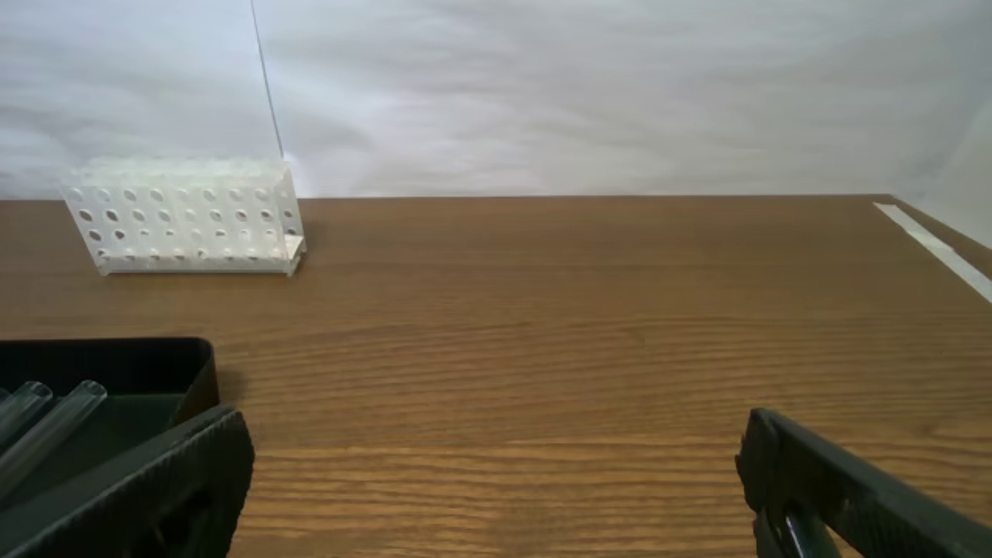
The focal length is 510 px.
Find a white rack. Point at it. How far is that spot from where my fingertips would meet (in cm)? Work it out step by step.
Where the fingertips would meet: pixel (499, 434), depth ≈ 9.8 cm
White rack: pixel (177, 216), depth ≈ 42.3 cm
Ahead = object depth - fingertip depth = 42.3 - 9.8 = 32.5 cm
Right of the fingertips ≈ -26.9 cm
Down from the fingertips ≈ -8.7 cm
Total distance = sqrt(ahead^2 + right^2 + down^2) = sqrt(32.5^2 + (-26.9)^2 + (-8.7)^2) = 43.1 cm
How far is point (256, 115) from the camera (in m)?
0.562
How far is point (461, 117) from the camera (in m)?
0.578
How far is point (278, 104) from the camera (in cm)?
55.7
